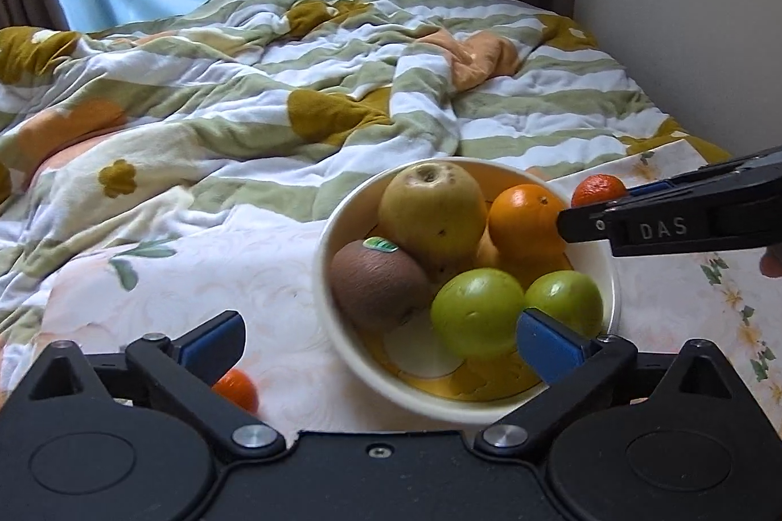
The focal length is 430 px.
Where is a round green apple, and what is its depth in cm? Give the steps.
Position in the image: (476, 311)
Edge pixels: (477, 269), (477, 358)
Apparent span = 358 - 269 = 89 px
True span ≈ 4.9 cm
Depth = focal length · true span / apparent span = 430 · 4.9 / 89 = 23.7 cm
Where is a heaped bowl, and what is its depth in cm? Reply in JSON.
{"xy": [352, 222], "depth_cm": 28.8}
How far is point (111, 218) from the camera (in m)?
0.556
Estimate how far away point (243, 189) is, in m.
0.601
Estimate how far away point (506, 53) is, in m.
0.832
